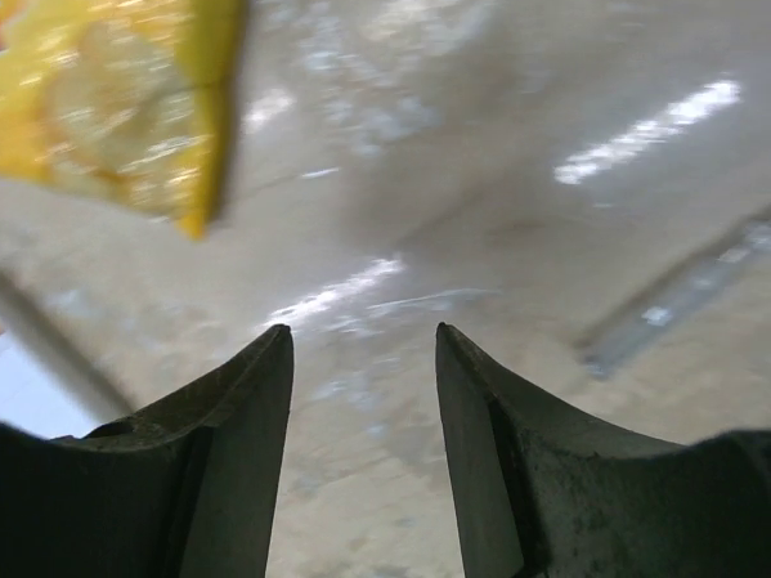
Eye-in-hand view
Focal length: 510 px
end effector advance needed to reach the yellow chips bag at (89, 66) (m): 0.064
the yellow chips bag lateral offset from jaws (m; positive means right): -0.083
